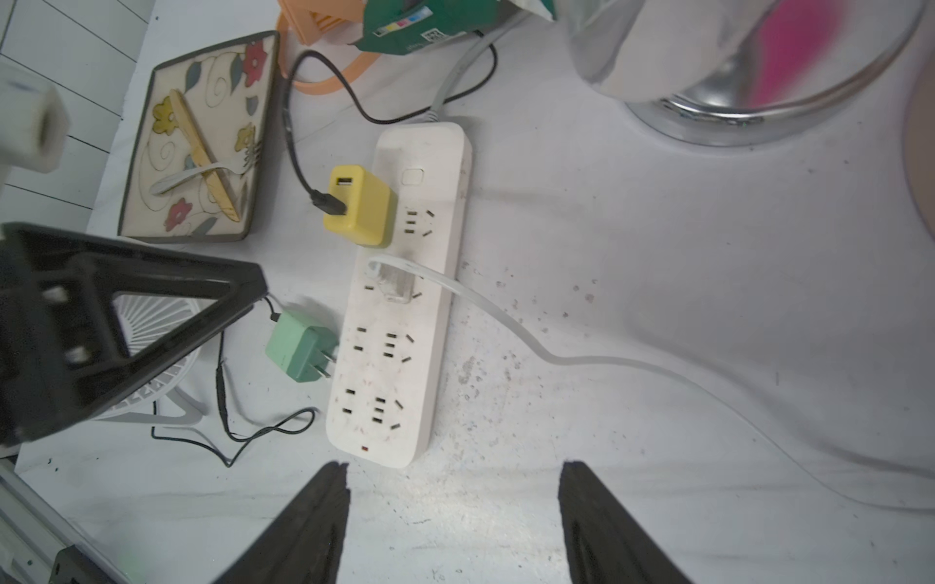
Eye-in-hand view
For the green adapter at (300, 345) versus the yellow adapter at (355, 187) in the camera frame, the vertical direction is down.
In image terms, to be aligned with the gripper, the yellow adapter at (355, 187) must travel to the right.
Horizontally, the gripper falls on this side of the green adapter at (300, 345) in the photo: right
